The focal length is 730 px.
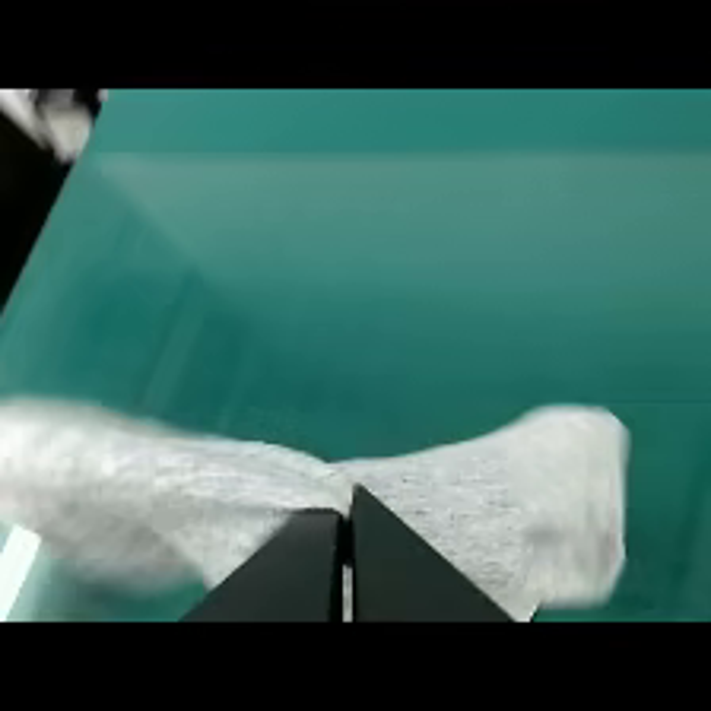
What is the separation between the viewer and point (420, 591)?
11.2 cm

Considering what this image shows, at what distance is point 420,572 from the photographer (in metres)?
0.119

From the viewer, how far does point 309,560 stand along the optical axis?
0.125 meters

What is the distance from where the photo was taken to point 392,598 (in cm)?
11.1

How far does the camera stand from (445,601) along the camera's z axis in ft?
0.357

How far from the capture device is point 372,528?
0.140 meters

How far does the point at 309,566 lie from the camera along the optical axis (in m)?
0.123

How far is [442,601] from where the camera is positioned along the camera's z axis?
0.357 ft
